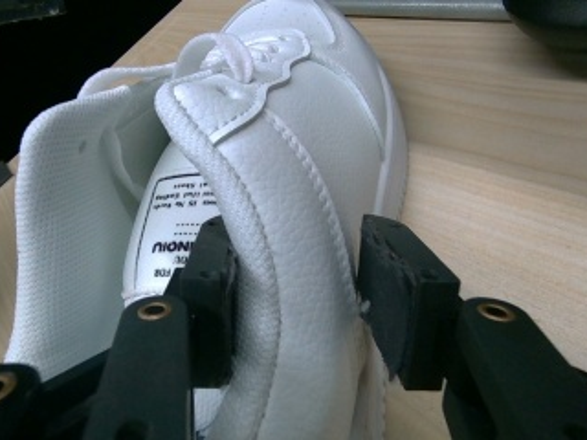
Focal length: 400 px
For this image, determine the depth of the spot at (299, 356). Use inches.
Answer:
Maybe 3.3 inches.
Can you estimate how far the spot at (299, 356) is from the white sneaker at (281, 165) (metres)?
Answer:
Around 0.043 metres.
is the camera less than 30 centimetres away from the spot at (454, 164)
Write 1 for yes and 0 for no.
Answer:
1
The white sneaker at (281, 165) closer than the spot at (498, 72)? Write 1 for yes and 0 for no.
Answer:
1
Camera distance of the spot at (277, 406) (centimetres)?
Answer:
8.2 centimetres or so.
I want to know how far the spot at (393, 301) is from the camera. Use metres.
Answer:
Estimated at 0.080 metres.
